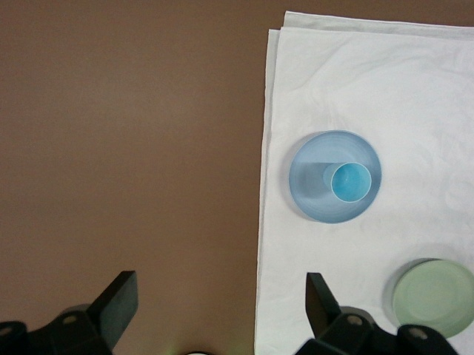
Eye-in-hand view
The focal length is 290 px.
How wide is the blue plate from the gripper's point of view?
A) 412 mm
B) 198 mm
B
What's the camera depth reading for the blue plate?
A) 897 mm
B) 278 mm
C) 411 mm
D) 607 mm
D
